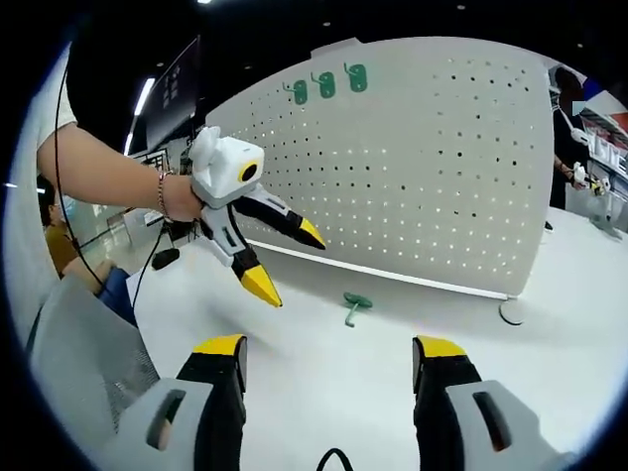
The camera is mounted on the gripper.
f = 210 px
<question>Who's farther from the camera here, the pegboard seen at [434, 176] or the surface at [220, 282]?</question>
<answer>The surface at [220, 282] is further.</answer>
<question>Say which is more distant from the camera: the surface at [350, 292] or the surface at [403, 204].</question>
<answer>It's the surface at [350, 292].</answer>
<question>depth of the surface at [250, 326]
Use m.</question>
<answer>0.272 m.</answer>
